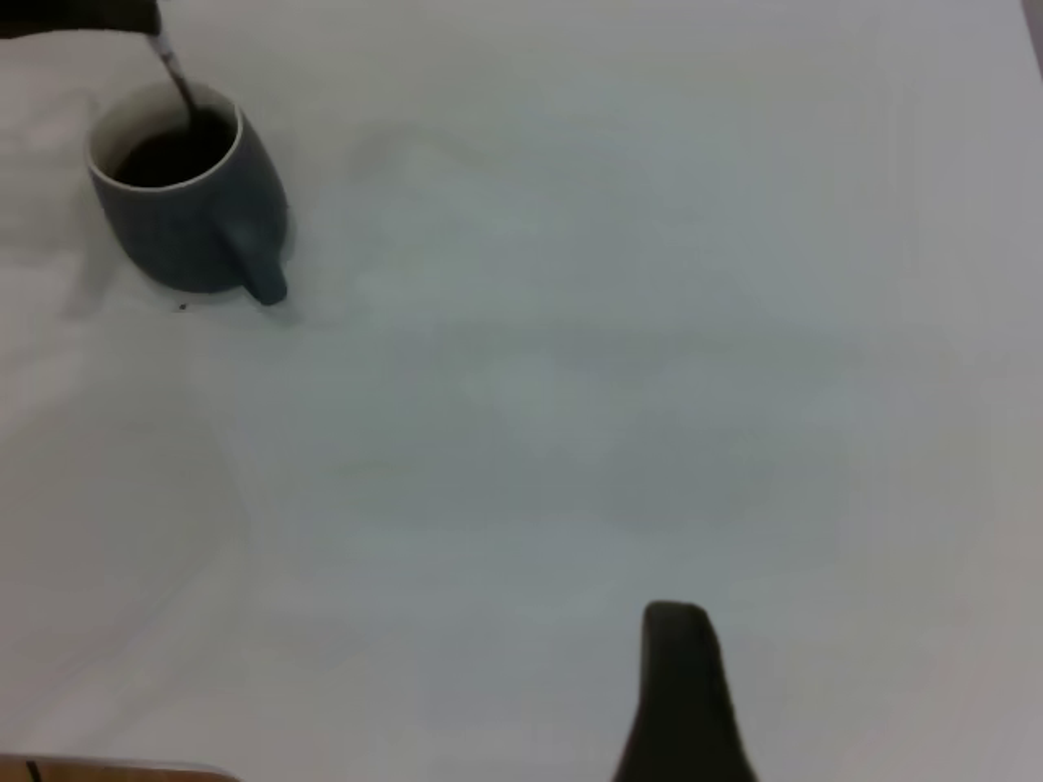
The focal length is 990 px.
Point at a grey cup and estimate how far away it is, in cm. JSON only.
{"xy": [204, 235], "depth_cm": 51.5}
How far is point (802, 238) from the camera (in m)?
0.585
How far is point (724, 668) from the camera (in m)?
0.461
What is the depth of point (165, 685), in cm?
45.4
